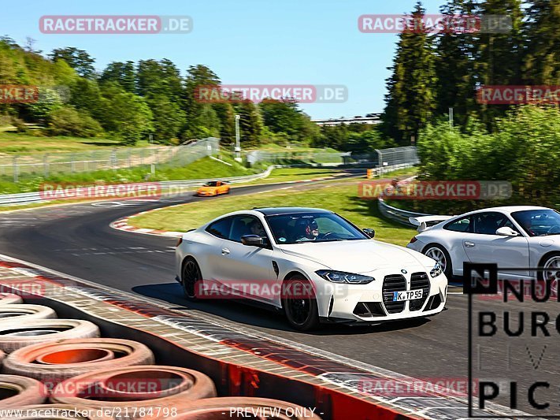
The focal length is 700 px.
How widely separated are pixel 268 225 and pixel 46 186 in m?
43.0

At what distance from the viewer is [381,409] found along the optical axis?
3983 millimetres

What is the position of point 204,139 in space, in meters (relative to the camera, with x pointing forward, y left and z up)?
(77.17, 8.30, 7.69)

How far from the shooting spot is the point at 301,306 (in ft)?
28.5

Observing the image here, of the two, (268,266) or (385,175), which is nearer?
(268,266)

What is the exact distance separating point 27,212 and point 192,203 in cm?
958

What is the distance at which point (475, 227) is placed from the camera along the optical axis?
12616 mm

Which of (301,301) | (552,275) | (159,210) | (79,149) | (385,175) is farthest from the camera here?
(79,149)

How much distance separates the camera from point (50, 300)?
8269 millimetres

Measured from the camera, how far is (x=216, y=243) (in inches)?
409

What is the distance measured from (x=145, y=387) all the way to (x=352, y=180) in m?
55.0

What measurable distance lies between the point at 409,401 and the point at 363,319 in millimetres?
4077

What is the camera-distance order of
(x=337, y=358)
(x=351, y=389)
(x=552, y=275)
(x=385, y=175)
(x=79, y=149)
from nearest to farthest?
(x=351, y=389), (x=337, y=358), (x=552, y=275), (x=385, y=175), (x=79, y=149)

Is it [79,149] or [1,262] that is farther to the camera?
[79,149]

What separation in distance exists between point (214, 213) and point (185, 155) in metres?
35.1

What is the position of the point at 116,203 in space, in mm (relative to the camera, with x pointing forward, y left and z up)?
(43052, 9996, 386)

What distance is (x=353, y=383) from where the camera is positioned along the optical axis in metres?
4.65

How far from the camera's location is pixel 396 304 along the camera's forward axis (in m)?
8.39

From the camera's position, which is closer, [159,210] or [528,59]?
[159,210]

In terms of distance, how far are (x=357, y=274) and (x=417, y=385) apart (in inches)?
137

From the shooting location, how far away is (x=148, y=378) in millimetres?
5349

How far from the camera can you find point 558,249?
11.3 meters

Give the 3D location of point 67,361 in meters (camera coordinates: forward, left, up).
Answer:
(6.27, 1.90, -1.35)
